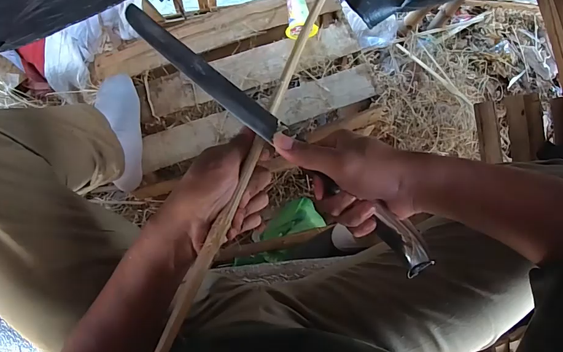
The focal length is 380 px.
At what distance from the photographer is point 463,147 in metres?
1.194

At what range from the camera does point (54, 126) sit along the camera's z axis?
458mm

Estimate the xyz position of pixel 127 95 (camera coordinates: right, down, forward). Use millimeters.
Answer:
(-334, -174, 763)

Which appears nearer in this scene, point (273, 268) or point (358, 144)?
point (358, 144)

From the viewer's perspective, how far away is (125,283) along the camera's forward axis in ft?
1.068

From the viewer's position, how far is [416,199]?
0.333 m

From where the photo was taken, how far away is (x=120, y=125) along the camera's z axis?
2.357 feet

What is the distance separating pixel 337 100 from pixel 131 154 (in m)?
0.470

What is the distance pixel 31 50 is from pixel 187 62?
1.768 ft

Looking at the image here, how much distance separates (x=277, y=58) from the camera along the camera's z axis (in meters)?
0.849

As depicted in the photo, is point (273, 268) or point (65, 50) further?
point (65, 50)

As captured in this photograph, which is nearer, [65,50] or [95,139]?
[95,139]

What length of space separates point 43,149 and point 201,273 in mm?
284

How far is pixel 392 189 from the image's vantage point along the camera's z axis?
0.322 metres

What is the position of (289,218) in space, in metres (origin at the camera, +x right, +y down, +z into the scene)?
(0.023, 0.122, 1.082)

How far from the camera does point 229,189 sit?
1.093 ft

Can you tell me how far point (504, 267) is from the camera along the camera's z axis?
37.3 cm

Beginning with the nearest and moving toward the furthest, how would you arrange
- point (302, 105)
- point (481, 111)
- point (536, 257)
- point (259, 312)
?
point (536, 257) → point (259, 312) → point (481, 111) → point (302, 105)

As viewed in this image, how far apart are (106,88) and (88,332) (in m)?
0.613

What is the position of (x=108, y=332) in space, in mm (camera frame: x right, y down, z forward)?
(-166, 159, 323)

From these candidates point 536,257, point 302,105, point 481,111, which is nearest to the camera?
point 536,257

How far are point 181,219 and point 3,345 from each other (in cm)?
57.4

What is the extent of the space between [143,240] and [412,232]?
0.251 m
